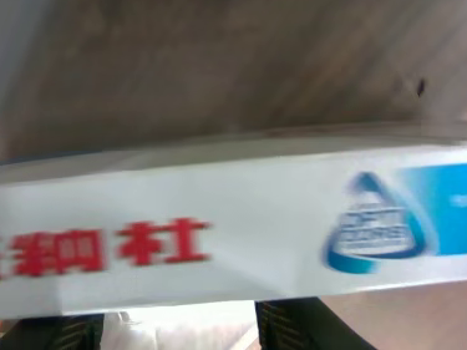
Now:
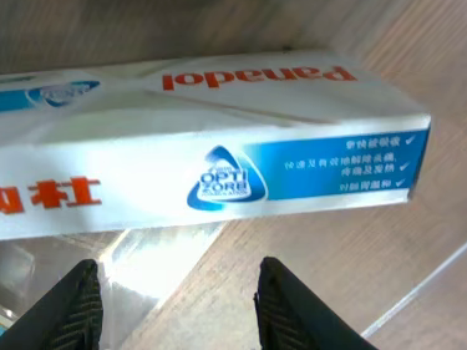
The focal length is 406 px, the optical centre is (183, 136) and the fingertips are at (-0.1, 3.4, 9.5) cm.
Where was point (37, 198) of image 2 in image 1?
[126, 249]
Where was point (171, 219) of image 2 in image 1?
[300, 287]
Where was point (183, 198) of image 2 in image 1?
[317, 252]
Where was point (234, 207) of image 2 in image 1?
[390, 267]
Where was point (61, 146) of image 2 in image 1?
[165, 171]
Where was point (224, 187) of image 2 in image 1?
[374, 234]
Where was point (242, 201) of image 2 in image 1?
[400, 256]
